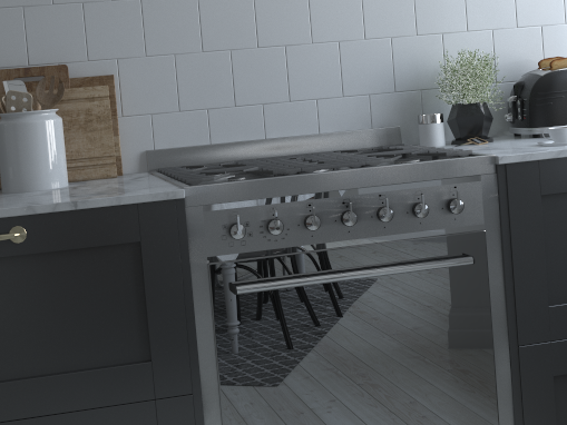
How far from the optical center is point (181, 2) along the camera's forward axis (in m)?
2.82

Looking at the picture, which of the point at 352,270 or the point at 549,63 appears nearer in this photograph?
the point at 352,270

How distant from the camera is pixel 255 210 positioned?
7.58 ft

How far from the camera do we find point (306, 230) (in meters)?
2.35

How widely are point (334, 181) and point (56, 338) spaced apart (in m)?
0.74

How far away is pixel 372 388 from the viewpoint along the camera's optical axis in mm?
2430

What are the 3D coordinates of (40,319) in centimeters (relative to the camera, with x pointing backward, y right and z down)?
(-220, -54, 24)

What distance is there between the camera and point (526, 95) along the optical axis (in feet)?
9.68

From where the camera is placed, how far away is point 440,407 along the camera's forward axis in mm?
2482

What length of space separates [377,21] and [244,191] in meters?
0.94

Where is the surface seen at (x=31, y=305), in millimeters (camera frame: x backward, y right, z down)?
(-2192, -562, 208)

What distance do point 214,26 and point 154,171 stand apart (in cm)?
46

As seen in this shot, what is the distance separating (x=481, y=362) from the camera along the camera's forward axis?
2.50 m

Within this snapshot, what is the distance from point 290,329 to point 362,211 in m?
0.33

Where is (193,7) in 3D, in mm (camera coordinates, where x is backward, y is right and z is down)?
(-2826, -261, -596)

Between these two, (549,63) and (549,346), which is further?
(549,63)

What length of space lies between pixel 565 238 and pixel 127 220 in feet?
3.61

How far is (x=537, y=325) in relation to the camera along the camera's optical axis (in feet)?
8.28

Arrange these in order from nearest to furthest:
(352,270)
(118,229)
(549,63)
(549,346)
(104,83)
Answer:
(118,229) < (352,270) < (549,346) < (104,83) < (549,63)

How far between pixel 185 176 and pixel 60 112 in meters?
0.47

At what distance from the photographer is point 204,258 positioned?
2.29 metres

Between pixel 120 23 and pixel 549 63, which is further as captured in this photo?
pixel 549 63

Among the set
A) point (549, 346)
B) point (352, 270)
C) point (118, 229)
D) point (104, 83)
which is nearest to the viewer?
point (118, 229)
